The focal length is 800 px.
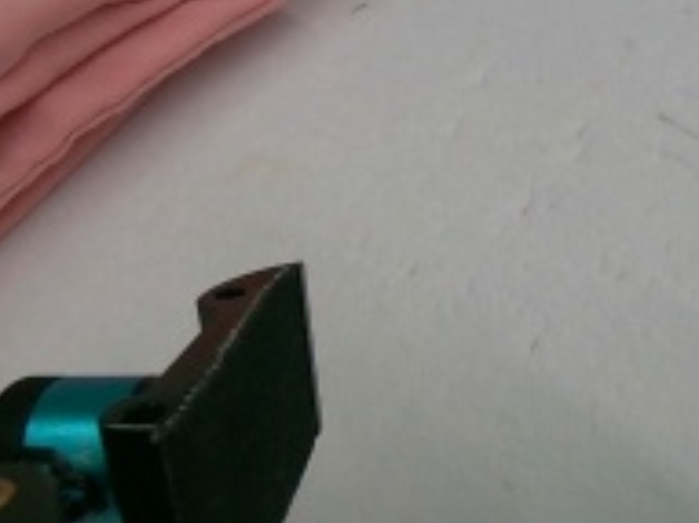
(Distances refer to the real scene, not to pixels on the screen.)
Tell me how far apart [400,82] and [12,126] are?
82mm

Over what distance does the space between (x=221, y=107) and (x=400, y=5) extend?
56mm

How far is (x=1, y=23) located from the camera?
0.533 ft

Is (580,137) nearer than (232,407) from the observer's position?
No

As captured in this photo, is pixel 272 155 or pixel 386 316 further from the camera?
pixel 272 155

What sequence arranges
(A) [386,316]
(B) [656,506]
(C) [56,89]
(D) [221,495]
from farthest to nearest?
(C) [56,89]
(A) [386,316]
(B) [656,506]
(D) [221,495]

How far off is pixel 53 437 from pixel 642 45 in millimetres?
168

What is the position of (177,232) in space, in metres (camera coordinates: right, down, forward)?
(-0.034, -0.006, 0.173)

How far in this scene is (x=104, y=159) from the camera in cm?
18.8

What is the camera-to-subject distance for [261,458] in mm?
84

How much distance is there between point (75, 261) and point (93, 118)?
0.097 ft

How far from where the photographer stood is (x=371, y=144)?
0.599 ft

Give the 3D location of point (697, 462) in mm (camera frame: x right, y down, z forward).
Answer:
(59, 34, 125)

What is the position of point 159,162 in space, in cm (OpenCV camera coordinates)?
(-4.0, -2.1, 18.6)

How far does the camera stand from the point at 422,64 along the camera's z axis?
19.8 centimetres

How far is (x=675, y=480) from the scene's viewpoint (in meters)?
0.124

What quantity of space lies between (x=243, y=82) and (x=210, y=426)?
0.139 metres

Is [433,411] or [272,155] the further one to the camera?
[272,155]

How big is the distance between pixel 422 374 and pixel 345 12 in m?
0.111

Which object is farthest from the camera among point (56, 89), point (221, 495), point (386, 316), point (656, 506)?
point (56, 89)

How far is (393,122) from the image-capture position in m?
0.186

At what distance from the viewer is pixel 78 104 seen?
6.88 inches

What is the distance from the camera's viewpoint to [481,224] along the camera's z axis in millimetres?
164
